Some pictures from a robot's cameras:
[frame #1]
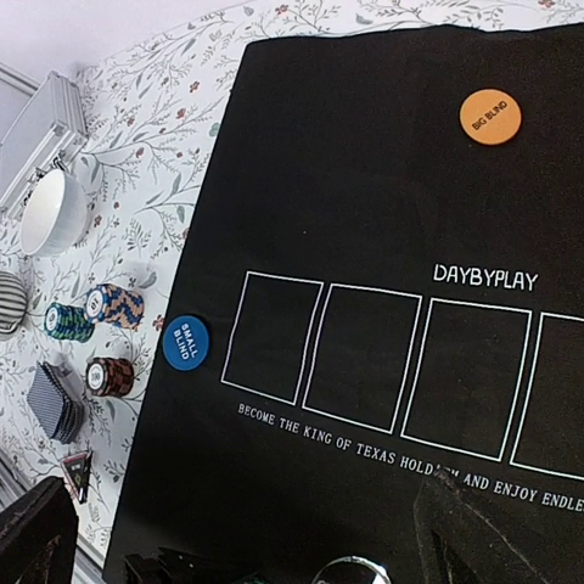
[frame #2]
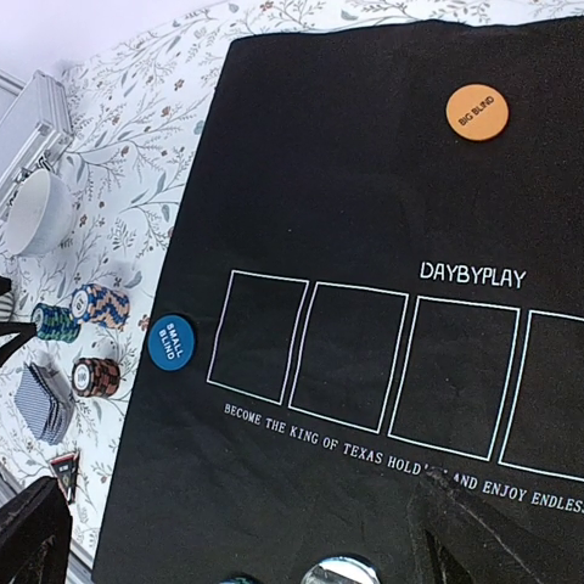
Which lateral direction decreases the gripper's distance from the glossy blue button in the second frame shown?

left

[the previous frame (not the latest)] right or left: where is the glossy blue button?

left

